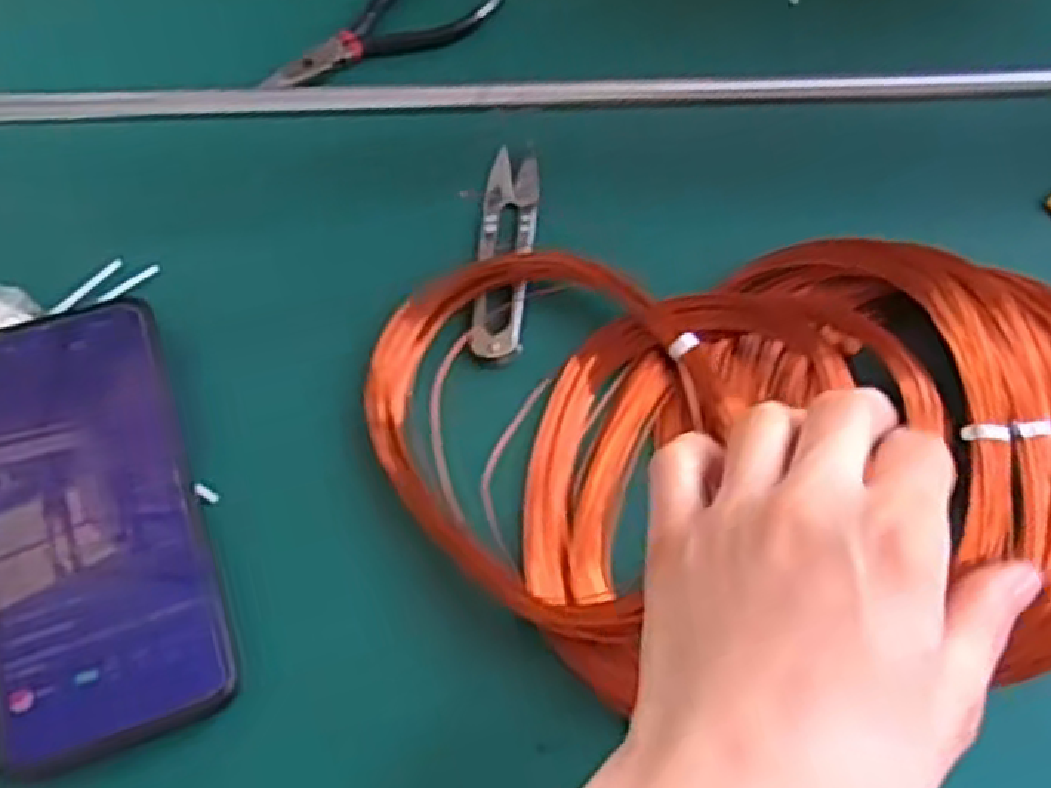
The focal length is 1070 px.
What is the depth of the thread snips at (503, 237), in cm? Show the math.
Endpoints: (526, 154), (496, 364)
True span ≈ 8.6 cm
Span in pixels = √((526 - 496)² + (364 - 154)²) = 212 px
Distance from the camera = focal length × true span / span in pixels = 1070 × 8.6 / 212 = 43.4 cm
